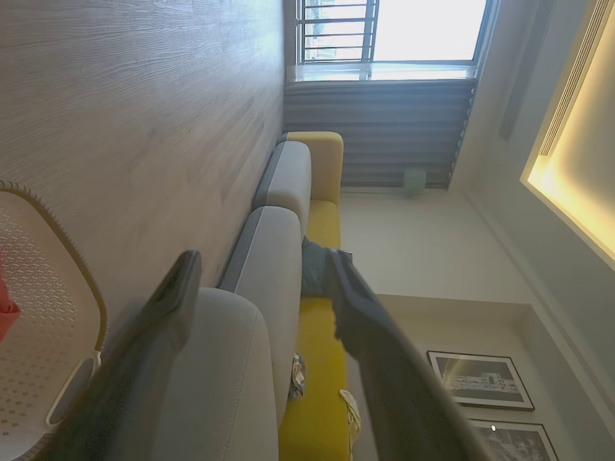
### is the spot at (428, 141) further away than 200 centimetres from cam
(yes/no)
Yes

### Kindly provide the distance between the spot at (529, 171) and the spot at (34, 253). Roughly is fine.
328 centimetres

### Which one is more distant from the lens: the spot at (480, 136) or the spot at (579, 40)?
The spot at (480, 136)

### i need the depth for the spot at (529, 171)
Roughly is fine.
276 centimetres

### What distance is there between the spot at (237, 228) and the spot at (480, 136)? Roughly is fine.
278 centimetres

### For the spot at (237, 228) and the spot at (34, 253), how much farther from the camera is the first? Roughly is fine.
133 centimetres

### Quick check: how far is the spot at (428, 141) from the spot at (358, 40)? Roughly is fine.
129 centimetres

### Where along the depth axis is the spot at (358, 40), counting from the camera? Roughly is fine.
322 centimetres

